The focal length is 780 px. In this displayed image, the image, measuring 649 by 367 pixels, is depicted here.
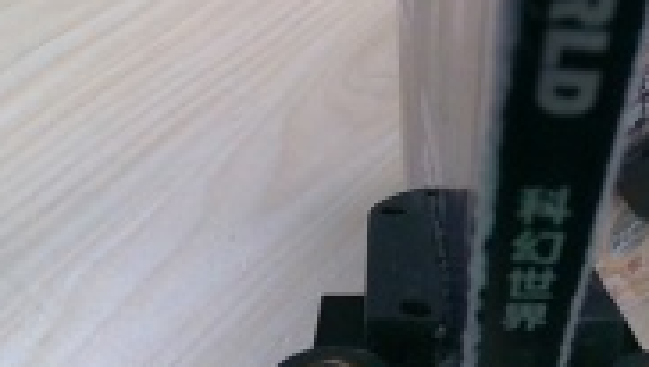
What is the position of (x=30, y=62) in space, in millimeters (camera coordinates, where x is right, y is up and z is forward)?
(-117, 48, 324)

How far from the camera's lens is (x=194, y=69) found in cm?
33.0

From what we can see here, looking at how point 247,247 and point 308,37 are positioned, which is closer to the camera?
point 247,247

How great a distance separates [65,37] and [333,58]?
4.40 inches

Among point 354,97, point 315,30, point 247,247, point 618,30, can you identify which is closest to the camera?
point 618,30

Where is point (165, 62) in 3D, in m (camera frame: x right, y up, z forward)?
(-0.065, 0.050, 0.331)

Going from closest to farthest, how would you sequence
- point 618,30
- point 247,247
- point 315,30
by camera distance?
point 618,30 → point 247,247 → point 315,30

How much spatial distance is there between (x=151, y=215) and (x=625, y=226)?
0.16 metres

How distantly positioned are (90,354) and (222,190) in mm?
76

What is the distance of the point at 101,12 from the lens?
0.35 metres

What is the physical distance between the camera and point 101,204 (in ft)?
0.92

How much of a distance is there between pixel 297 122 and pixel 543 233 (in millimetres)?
269

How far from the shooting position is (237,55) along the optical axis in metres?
0.34

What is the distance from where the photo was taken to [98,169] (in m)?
0.29

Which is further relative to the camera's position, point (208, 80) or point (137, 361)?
point (208, 80)

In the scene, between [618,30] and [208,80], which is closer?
[618,30]

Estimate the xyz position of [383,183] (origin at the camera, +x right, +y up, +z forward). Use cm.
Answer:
(2.3, 0.0, 29.5)

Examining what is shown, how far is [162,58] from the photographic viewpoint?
333mm

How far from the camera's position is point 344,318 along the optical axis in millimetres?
93

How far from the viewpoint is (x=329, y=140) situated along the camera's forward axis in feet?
1.01

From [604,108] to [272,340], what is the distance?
0.21 meters

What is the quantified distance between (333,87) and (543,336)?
11.03 inches

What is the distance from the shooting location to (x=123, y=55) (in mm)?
332
